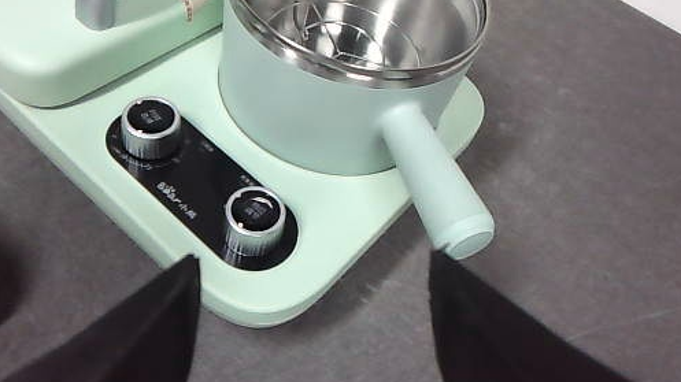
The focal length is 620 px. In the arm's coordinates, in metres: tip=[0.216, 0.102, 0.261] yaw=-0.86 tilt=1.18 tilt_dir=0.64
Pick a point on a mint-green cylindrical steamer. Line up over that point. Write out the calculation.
Mint-green cylindrical steamer: pixel (372, 80)
Going straight down, the gripper lands: below the image
Offset right in the image ≈ 0.044 m
Offset up in the image ≈ 0.177 m
Image right, in the arm's axes = (cos(yaw), sin(yaw)) = (cos(-0.86), sin(-0.86)) = (0.652, -0.758)
Image up, in the arm's axes = (-sin(yaw), cos(yaw)) = (0.758, 0.652)
Move = offset right * image right + offset up * image up = 0.044 * (0.652, -0.758) + 0.177 * (0.758, 0.652) = (0.163, 0.082) m
Target = tip + move = (0.216, 0.102) + (0.163, 0.082) = (0.379, 0.184) m
Length of the move = sqrt(0.163^2 + 0.082^2) = 0.182 m
Lined up already (within 0.02 m)? 0.182 >= 0.02, so no
